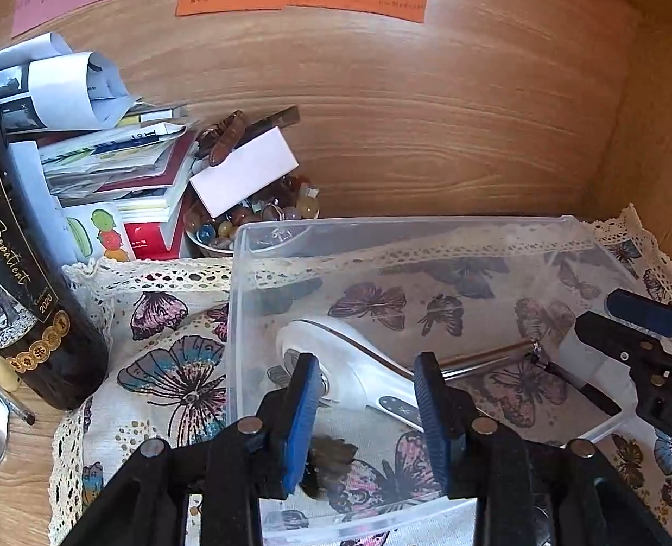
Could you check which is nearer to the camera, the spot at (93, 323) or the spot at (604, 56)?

The spot at (93, 323)

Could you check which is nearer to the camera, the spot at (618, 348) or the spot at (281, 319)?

The spot at (618, 348)

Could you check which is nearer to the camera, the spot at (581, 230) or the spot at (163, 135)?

The spot at (163, 135)

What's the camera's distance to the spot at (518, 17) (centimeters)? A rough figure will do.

About 22 cm

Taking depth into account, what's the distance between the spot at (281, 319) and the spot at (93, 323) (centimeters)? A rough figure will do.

About 14 cm

